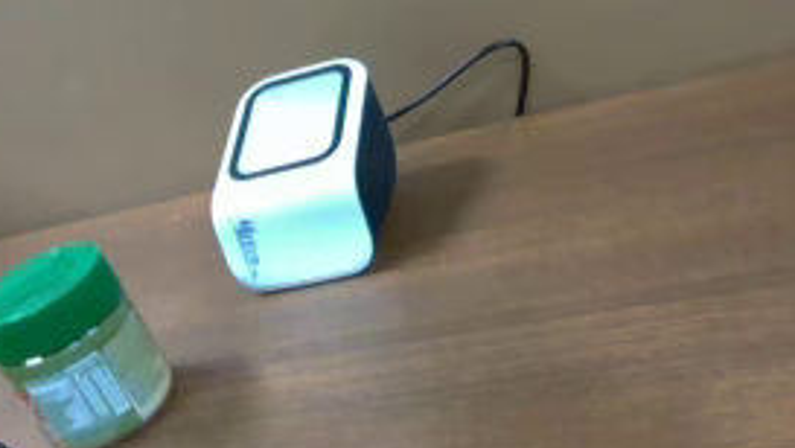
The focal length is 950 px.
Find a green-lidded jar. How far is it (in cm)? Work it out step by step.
Pixel: (62, 333)
Endpoints: (23, 266), (125, 436)
Apparent size = sqrt((125 - 23)^2 + (436 - 266)^2) = 198 px
True size: about 9.5 cm
Distance from the camera = focal length * true size / apparent size = 950 * 9.5 / 198 = 45.6 cm
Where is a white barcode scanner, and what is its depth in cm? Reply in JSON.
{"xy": [307, 164], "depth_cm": 52.1}
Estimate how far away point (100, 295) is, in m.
0.439
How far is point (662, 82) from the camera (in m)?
0.632
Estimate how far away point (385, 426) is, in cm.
40.3
